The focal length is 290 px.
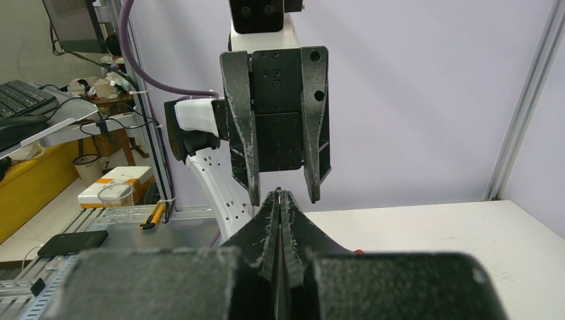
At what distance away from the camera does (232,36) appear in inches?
9.57

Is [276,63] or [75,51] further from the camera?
[75,51]

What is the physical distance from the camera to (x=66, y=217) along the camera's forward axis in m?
2.156

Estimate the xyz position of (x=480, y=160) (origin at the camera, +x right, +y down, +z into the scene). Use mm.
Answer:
(601, -6, 867)

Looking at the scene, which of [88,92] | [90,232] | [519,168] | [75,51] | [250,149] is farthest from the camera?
[88,92]

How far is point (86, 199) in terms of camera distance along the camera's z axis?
46.87 inches

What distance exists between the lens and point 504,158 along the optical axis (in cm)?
85.0

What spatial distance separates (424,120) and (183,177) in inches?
27.70

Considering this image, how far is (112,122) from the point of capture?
699 mm

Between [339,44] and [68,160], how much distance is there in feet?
9.056

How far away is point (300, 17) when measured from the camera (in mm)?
670

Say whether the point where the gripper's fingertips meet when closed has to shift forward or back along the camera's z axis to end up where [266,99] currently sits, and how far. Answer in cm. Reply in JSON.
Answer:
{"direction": "forward", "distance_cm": 9.1}

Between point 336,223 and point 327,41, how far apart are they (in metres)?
0.477

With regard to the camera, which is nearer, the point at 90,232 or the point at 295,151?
the point at 295,151

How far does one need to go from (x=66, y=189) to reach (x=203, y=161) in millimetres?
2631

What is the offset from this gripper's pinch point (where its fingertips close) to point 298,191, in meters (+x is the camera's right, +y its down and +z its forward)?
(0.050, 0.070, 0.738)

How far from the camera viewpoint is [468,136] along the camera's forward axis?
32.65 inches

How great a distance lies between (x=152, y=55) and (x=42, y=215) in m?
2.248

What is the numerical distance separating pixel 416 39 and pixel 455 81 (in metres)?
0.163

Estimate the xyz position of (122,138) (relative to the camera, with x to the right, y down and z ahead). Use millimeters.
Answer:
(-1575, -237, 2812)

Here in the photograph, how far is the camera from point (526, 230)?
75.0cm

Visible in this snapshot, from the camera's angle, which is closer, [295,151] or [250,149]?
[250,149]

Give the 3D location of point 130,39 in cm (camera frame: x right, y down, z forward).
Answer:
(-35.3, -28.5, 66.1)

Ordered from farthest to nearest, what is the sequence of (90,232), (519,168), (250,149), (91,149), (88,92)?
1. (91,149)
2. (88,92)
3. (519,168)
4. (90,232)
5. (250,149)

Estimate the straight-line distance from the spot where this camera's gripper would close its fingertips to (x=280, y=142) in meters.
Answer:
0.103

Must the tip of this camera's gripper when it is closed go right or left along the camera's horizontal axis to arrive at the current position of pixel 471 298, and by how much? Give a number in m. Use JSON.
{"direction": "right", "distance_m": 0.021}

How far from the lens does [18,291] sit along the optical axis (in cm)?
61.5
